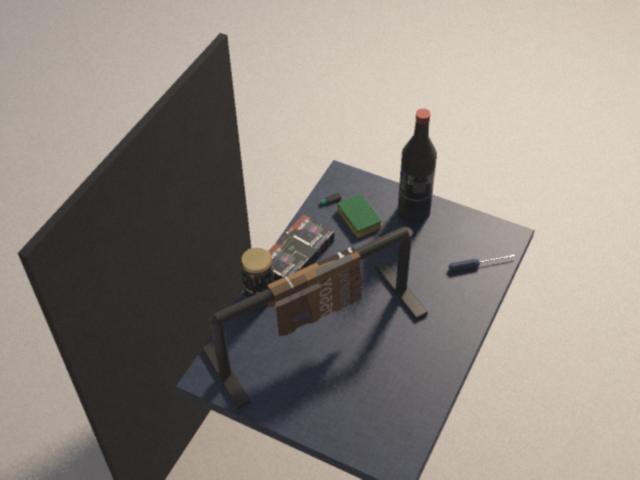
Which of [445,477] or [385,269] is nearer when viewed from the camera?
[385,269]

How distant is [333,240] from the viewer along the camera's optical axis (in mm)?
2049

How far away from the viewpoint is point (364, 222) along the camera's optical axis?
2.058 metres

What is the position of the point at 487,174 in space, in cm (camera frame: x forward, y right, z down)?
(348.3, 63.4, -24.8)

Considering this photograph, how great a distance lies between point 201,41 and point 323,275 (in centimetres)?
252.0

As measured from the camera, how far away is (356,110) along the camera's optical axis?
3723mm

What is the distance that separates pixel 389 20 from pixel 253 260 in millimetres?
2491

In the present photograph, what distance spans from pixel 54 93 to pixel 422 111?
236.0 cm

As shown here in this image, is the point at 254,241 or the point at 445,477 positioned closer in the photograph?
the point at 445,477

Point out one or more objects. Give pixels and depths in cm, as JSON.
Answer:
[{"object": "can", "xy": [256, 271], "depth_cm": 185.4}, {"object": "bottle", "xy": [417, 172], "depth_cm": 196.0}]

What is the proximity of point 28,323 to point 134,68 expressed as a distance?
1.324 meters

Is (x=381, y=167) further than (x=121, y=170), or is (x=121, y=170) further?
(x=381, y=167)

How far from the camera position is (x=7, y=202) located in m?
3.427

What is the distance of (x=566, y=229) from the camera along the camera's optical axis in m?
3.302

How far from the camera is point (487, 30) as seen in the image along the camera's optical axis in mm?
4043

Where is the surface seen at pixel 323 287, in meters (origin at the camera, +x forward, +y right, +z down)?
(1.767, 0.007, 0.091)

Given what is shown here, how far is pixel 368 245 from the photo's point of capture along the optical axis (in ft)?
5.841

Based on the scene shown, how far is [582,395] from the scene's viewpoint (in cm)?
286.7
